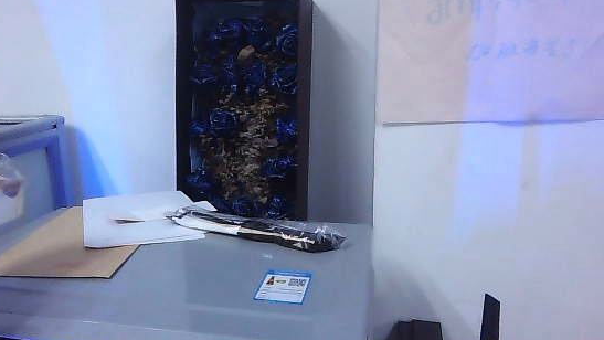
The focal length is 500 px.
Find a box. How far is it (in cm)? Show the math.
Location: (244, 27)
Edge pixels: (176, 97), (309, 97)
Size in pixels = 309 - 176 = 133 px
True size ≈ 22.5 cm
Depth = focal length * true size / size in pixels = 500 * 22.5 / 133 = 84.6 cm
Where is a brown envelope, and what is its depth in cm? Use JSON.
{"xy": [53, 251], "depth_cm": 57.3}
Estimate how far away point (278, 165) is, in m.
0.820
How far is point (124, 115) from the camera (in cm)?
101.0
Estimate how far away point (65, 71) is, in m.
1.017
